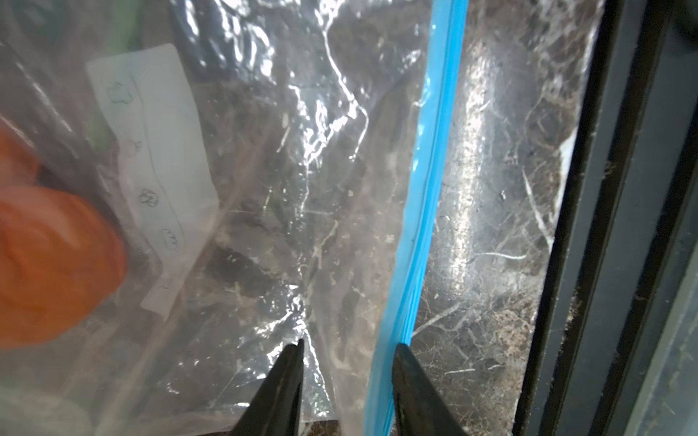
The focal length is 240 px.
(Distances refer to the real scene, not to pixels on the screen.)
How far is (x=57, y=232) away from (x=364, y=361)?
7.20 inches

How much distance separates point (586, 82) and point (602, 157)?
3.4cm

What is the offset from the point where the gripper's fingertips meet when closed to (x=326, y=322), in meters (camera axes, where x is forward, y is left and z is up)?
(0.064, 0.013, -0.014)

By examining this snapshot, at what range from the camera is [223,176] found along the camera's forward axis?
14.1cm

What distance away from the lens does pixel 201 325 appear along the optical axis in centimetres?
17.2

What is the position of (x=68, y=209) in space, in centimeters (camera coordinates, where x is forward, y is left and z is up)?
(13.1, 14.9, 0.4)

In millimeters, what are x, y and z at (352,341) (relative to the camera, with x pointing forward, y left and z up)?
(161, -4, -77)

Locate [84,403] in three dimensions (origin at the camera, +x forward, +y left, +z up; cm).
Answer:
(21.0, 22.6, -15.1)

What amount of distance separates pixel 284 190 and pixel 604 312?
0.629 ft

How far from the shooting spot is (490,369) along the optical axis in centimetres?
15.6

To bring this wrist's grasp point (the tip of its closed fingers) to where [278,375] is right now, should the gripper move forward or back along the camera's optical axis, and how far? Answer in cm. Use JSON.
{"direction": "back", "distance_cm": 1.9}

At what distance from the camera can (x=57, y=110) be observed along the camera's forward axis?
0.462ft

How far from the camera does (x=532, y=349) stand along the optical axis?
0.151 metres

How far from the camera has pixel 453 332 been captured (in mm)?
152

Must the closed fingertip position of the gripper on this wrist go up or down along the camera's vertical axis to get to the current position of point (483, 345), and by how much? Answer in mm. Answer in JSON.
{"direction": "down", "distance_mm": 24}

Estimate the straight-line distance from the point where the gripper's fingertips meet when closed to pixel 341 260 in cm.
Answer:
5.8

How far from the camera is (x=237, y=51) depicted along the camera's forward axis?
12.2 centimetres

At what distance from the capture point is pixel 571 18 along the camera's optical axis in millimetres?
105

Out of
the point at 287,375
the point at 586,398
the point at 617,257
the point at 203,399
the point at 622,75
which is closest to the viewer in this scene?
the point at 287,375

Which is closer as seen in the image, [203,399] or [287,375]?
[287,375]

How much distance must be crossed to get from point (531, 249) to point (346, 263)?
10.2 centimetres

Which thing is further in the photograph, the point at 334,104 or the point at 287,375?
the point at 334,104

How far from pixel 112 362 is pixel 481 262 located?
279 mm

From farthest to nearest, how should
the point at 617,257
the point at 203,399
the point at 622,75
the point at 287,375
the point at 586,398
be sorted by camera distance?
the point at 203,399
the point at 586,398
the point at 617,257
the point at 622,75
the point at 287,375

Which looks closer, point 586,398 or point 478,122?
point 478,122

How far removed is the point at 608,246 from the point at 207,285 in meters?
0.233

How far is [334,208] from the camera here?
0.454ft
